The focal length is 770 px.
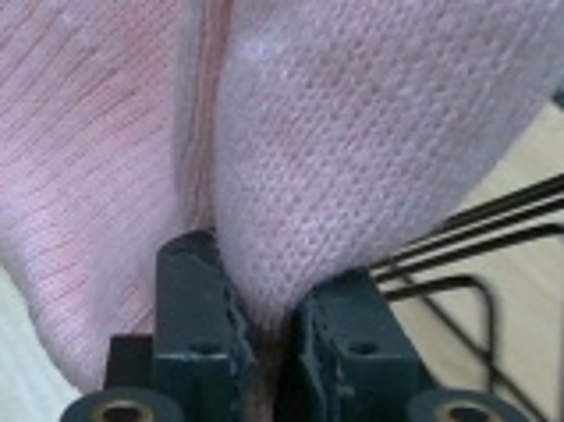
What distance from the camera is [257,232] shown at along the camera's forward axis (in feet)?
0.306

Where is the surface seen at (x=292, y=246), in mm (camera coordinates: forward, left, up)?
(92, -1, -4)

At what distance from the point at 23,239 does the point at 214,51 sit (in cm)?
7.2

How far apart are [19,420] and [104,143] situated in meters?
0.214

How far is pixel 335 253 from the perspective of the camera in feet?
0.306

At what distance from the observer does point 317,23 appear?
3.44 inches

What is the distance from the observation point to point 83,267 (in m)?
0.151

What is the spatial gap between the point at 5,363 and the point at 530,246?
28.4 cm

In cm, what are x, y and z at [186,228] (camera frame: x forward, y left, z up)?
(12.5, 1.6, -0.3)

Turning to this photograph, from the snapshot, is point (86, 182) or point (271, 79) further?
point (86, 182)

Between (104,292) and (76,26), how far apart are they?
0.052m

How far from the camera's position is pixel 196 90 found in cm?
10.8

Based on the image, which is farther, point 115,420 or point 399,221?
point 399,221

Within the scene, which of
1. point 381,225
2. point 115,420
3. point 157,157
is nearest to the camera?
point 115,420

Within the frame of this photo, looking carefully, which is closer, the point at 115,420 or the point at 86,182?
the point at 115,420

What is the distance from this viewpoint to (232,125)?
93mm

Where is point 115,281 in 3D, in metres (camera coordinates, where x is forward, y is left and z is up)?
(0.147, 0.033, -0.014)

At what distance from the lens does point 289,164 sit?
0.091 meters

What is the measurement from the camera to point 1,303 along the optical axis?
35.4cm

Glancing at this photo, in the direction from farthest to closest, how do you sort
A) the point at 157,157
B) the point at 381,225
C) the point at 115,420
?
the point at 157,157 > the point at 381,225 > the point at 115,420

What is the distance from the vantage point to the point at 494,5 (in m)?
0.084
